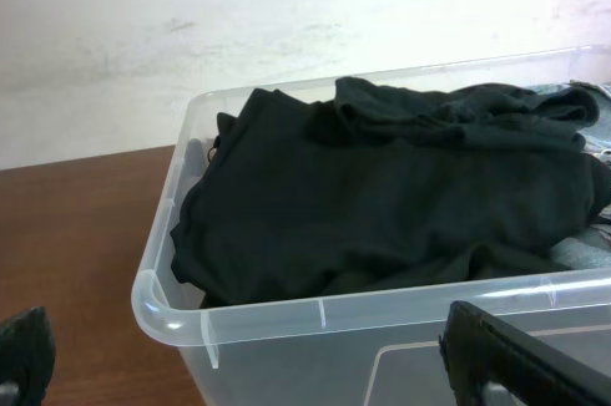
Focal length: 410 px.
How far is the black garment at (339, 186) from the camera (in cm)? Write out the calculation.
Actual size ~ 22.2 cm
Opposite edges: (183, 203), (597, 158)
Size in the image = sqrt((597 - 183)**2 + (203 - 158)**2) = 416 px
Depth = focal length * actual size / size in the image = 410 * 22.2 / 416 = 21.9 cm
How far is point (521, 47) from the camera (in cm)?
60.1
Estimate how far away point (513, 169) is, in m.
0.209
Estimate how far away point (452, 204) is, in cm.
19.4
